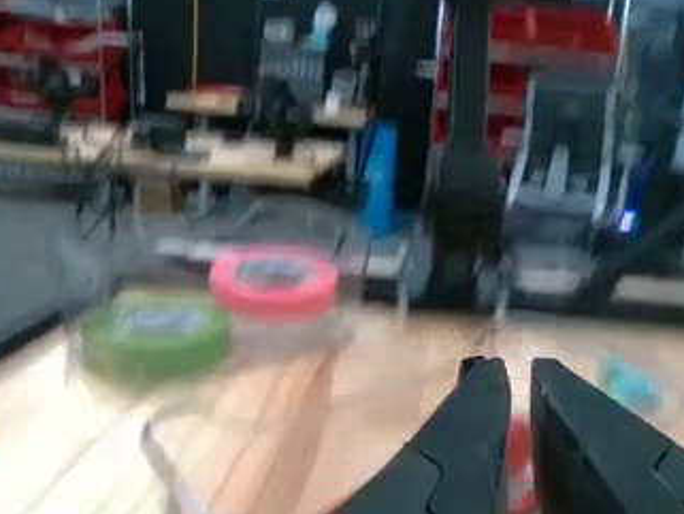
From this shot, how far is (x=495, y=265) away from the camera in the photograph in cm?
77.5

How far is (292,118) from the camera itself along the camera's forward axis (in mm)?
2185

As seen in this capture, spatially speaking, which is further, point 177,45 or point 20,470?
point 177,45

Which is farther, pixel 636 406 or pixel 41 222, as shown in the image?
pixel 41 222

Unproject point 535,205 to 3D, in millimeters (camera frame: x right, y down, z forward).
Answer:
(981, -259, 3391)

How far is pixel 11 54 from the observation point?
14.522 ft

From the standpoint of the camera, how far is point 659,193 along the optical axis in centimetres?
342.0

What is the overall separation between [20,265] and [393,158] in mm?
1963

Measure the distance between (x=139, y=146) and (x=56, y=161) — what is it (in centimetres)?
23.4

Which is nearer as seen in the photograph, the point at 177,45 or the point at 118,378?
the point at 118,378

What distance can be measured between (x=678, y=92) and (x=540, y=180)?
1.05 meters

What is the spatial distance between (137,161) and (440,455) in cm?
212.1

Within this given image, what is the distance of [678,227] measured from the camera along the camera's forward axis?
28.47 inches

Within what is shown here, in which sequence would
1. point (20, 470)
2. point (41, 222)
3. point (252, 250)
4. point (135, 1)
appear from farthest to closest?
point (135, 1) → point (41, 222) → point (252, 250) → point (20, 470)

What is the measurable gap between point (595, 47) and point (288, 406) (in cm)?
337.1

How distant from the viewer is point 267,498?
42.7 centimetres

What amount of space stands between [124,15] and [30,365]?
14.882 feet

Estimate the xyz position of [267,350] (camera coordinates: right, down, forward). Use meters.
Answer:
(-0.064, 0.085, 0.640)

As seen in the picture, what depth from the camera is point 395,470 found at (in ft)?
0.23

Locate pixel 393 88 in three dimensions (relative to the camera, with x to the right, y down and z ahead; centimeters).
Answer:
(33.0, -104.2, 431.6)

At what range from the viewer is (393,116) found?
4319 millimetres

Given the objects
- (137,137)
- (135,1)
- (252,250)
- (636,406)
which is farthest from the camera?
(135,1)

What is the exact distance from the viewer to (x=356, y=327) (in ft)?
2.33
